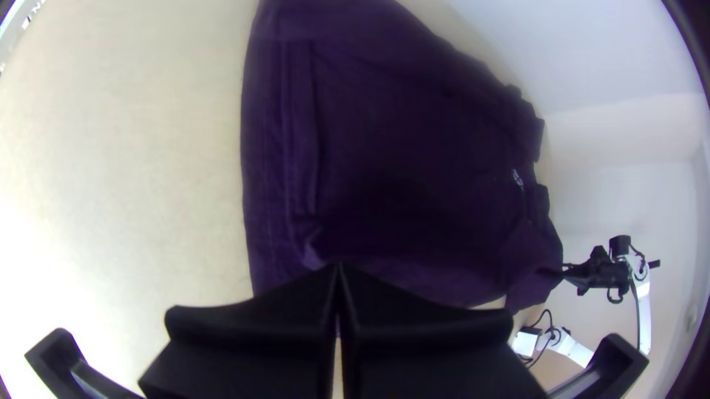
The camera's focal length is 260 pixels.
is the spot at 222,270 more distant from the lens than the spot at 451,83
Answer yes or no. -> No.
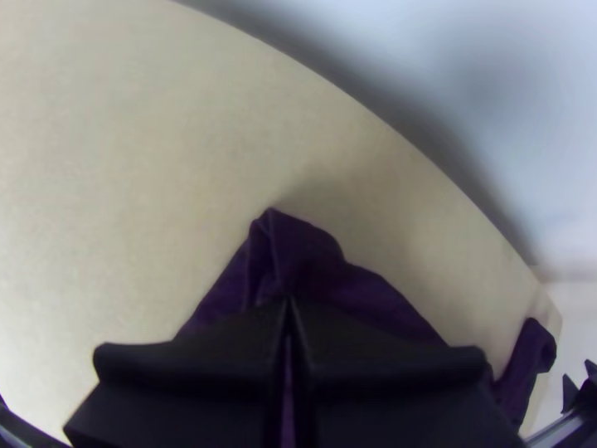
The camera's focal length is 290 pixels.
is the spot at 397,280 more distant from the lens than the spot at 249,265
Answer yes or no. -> Yes.
